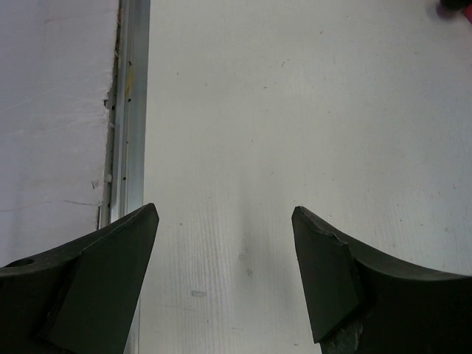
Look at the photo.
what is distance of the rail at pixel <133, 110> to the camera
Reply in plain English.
The depth of the rail at pixel <133, 110> is 33.1 cm.
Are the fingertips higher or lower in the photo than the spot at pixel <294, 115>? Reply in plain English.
The fingertips are lower in the photo.
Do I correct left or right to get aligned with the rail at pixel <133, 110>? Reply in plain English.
Aligning the TCP with the rail at pixel <133, 110> requires a shift to the left.
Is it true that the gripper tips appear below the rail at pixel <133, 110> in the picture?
Yes.
